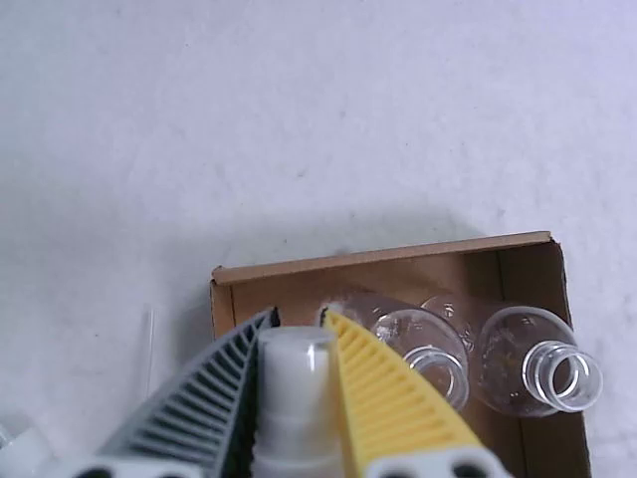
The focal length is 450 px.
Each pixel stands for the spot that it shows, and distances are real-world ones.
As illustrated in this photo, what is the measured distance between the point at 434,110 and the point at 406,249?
0.346 ft

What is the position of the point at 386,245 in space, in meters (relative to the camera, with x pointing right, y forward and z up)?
(0.038, 0.254, -0.003)

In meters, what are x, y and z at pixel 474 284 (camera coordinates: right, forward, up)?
(0.087, 0.256, -0.025)

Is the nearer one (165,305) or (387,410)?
(387,410)

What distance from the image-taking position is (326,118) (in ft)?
0.841

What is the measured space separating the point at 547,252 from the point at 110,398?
23.2 centimetres

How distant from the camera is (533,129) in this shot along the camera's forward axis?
0.873 feet

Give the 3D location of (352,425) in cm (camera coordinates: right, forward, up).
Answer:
(0.7, 9.2, -3.8)

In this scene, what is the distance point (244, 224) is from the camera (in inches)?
9.78

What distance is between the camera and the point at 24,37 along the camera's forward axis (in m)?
0.244

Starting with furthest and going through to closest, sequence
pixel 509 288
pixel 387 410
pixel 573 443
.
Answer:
pixel 509 288, pixel 573 443, pixel 387 410

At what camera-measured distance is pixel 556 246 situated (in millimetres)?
212

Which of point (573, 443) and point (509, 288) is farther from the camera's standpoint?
point (509, 288)

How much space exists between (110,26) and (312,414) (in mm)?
242

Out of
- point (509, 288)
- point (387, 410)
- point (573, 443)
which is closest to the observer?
point (387, 410)

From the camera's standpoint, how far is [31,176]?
0.238m

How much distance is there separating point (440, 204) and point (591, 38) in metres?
0.141

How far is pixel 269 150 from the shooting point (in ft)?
0.829

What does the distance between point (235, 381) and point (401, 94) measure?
208mm

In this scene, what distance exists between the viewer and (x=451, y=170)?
26.1 cm

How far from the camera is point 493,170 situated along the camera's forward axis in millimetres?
263

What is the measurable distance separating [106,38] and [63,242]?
0.114 metres

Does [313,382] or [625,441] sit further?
[625,441]
